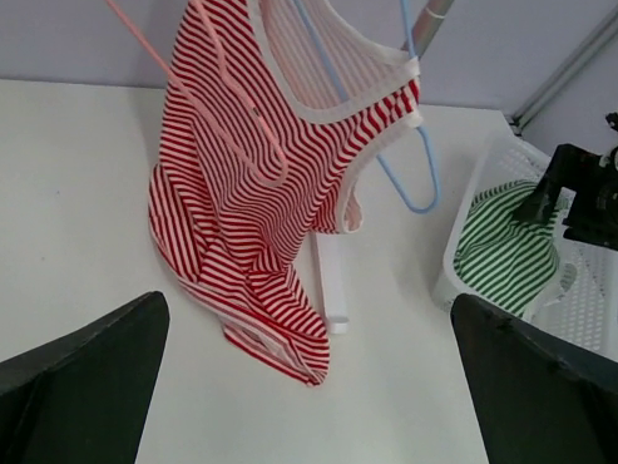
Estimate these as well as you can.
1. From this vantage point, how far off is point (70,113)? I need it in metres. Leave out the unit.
0.669
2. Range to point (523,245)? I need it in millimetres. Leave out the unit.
649
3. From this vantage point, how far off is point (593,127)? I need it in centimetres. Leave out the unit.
91.9
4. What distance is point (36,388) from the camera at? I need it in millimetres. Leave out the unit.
80
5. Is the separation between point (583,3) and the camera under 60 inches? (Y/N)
Y
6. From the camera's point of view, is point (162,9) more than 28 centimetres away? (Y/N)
Y
